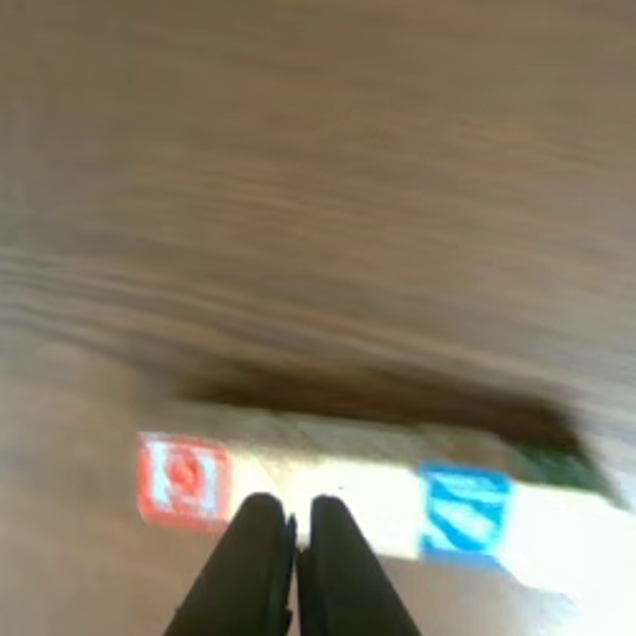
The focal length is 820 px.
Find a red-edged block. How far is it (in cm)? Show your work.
Location: (182, 465)
Opposite edges: (137, 482), (230, 482)
Span in pixels = 230 - 137 = 93 px
Actual span ≈ 3.0 cm
Depth = focal length × actual span / span in pixels = 820 × 3.0 / 93 = 26.5 cm
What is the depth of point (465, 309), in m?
0.269
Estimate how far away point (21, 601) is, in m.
0.313
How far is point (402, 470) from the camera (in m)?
0.253
